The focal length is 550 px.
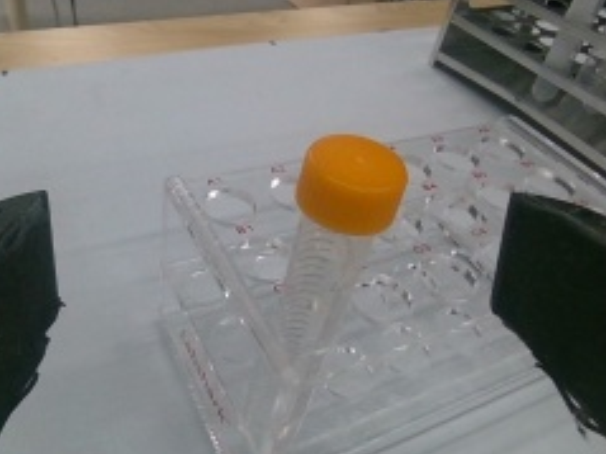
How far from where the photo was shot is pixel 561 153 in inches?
9.19

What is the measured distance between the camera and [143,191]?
27.3 centimetres

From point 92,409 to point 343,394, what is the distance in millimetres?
87

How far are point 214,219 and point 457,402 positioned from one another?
4.87 inches

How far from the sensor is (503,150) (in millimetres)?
230

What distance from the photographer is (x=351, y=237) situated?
11.3 centimetres

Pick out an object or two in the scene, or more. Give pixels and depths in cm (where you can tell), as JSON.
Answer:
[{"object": "clear rack", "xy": [442, 338]}, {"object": "single tube", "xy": [333, 252], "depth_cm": 11.7}]

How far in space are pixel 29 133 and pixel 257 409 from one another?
220mm

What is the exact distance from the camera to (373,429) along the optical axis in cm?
20.3

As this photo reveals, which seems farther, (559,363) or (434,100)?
(434,100)

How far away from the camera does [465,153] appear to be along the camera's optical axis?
0.738 ft

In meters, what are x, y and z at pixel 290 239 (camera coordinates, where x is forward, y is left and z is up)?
(0.168, 0.004, -0.004)

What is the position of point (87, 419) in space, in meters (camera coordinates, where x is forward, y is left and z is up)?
(0.182, 0.074, -0.067)

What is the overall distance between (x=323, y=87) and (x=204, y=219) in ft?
0.82

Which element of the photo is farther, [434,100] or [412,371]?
[434,100]

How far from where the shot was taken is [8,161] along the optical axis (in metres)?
0.27

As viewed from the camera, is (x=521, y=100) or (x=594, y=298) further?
(x=521, y=100)

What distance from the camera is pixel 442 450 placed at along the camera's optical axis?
0.680 feet
